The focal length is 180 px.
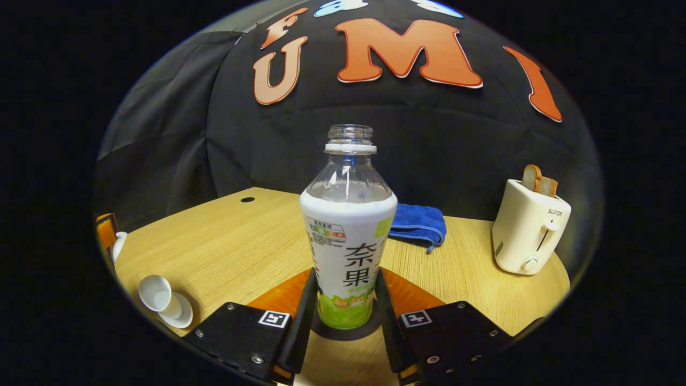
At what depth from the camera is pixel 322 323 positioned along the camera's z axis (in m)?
0.13

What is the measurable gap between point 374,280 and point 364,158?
9.2 cm

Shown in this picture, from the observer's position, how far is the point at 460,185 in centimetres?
32.4

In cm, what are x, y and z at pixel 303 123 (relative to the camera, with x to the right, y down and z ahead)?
(-11.4, -23.5, 42.8)

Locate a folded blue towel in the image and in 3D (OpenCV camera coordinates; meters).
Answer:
[417, 223], at (0.141, 0.057, 0.306)

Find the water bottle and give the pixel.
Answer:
(348, 235)

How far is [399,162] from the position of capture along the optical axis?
0.37 meters

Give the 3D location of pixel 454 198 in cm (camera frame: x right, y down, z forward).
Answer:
(25.9, 0.3, 34.6)

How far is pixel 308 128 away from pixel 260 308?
46.2 centimetres

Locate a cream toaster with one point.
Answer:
[528,228]

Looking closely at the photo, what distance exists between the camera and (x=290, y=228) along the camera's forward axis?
1.166 feet

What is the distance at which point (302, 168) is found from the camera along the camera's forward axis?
49.8cm

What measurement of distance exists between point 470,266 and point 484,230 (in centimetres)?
16.2

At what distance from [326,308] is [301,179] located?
0.46 m

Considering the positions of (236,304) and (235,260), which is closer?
(236,304)

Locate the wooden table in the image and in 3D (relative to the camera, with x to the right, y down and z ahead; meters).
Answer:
[225,242], at (-0.253, 0.108, 0.292)

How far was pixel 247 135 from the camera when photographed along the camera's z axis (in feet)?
1.80

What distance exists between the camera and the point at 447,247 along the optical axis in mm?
273

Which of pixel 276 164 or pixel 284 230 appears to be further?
pixel 276 164

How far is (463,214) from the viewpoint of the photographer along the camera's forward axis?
0.35m

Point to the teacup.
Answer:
(158, 295)

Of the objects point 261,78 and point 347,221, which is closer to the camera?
point 347,221

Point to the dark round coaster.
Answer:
(370,328)
